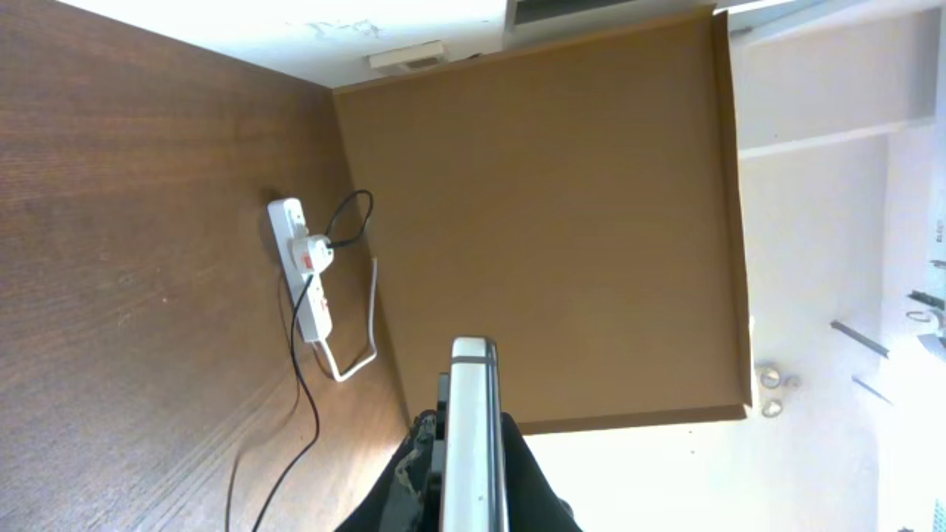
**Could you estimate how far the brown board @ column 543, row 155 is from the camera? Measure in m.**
The depth is 0.978m.

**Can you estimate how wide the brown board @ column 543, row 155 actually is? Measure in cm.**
76.8cm

